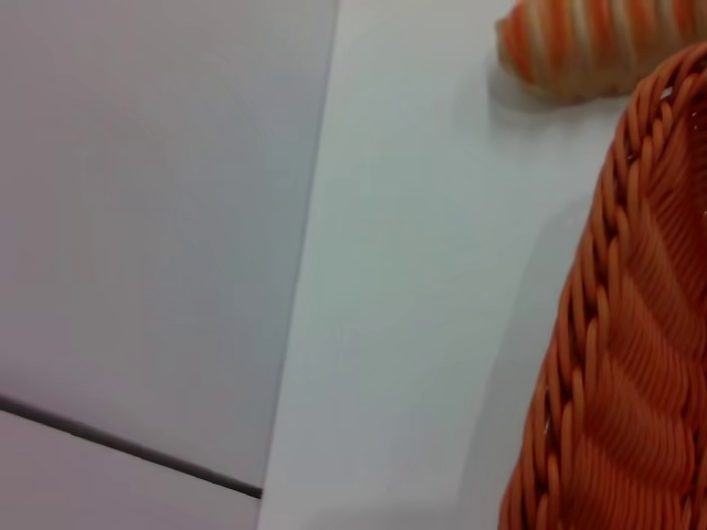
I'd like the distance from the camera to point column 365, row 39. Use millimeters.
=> 412mm
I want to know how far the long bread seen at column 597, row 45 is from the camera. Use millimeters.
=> 292mm
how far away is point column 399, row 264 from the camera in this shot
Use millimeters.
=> 332mm
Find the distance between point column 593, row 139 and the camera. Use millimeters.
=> 319mm
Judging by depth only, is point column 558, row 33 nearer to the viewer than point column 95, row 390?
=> no
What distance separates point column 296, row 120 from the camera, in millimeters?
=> 371mm
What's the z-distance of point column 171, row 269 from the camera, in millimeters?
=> 263mm
